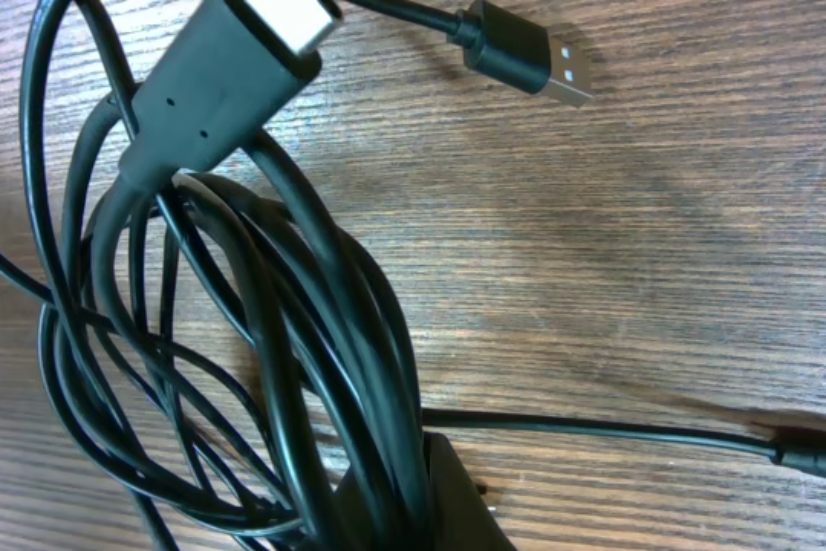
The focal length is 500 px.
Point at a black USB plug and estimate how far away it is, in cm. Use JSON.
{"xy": [511, 48], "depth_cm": 9.7}
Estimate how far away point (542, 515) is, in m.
0.143
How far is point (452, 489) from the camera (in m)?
0.069
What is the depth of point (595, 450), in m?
0.132
